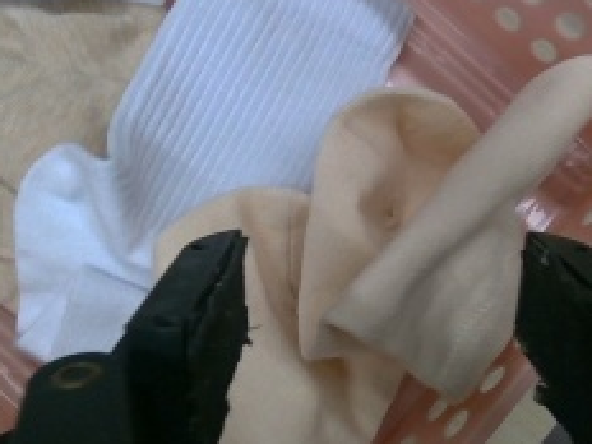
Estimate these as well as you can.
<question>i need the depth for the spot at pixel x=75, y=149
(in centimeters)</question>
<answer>~14.8 centimeters</answer>
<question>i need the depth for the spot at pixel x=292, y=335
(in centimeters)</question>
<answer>~15.0 centimeters</answer>
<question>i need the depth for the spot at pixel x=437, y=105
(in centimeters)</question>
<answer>~15.0 centimeters</answer>
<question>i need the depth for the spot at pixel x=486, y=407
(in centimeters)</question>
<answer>~13.4 centimeters</answer>
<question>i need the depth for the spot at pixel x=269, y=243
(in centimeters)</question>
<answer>~15.0 centimeters</answer>
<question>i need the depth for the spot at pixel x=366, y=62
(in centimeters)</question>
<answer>~18.1 centimeters</answer>
